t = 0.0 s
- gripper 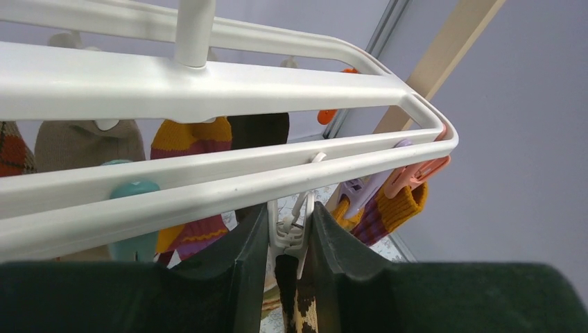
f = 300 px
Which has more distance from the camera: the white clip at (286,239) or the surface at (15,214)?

the white clip at (286,239)

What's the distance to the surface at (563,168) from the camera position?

45.8 centimetres

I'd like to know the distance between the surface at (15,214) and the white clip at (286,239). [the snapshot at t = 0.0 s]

9.6 centimetres

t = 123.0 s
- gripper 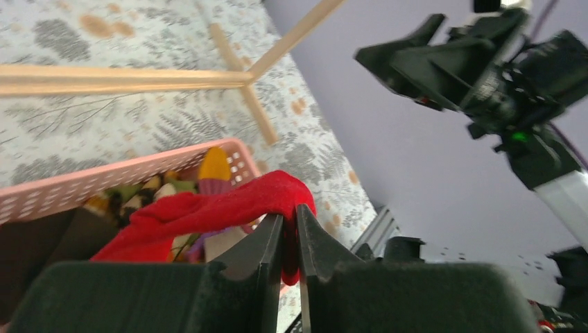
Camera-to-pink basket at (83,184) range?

26.9 centimetres

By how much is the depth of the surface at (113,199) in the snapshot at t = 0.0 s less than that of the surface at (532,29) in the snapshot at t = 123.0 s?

51.7 centimetres

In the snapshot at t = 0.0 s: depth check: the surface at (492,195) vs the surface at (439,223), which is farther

the surface at (439,223)

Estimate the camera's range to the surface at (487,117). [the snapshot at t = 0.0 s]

53.3 centimetres

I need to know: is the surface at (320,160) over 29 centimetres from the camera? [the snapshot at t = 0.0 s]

no

